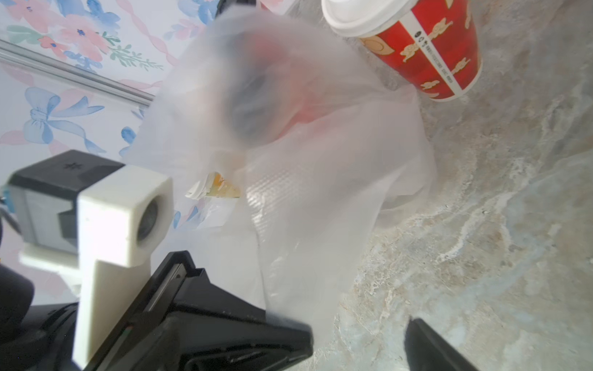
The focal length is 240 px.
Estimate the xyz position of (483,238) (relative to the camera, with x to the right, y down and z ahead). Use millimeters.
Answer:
(184, 49, 236)

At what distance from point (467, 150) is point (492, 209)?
63 mm

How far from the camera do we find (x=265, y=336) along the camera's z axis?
0.13m

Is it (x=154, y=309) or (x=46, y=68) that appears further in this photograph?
(x=46, y=68)

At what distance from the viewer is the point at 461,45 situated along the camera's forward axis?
212 millimetres

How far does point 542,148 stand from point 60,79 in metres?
1.01

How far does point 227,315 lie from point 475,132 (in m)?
0.28

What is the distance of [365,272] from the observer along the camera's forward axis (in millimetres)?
325

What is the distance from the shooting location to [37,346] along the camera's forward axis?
131mm

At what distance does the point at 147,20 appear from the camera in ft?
1.94

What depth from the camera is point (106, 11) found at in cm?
56.6

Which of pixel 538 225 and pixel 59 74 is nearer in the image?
pixel 538 225

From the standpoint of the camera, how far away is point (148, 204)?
0.10 m

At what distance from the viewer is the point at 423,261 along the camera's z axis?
0.895 feet

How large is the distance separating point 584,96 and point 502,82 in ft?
0.20

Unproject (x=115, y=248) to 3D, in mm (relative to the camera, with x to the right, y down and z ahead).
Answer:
(-70, 23, 94)

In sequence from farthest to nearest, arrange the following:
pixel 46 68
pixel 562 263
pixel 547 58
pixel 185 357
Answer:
1. pixel 46 68
2. pixel 547 58
3. pixel 562 263
4. pixel 185 357
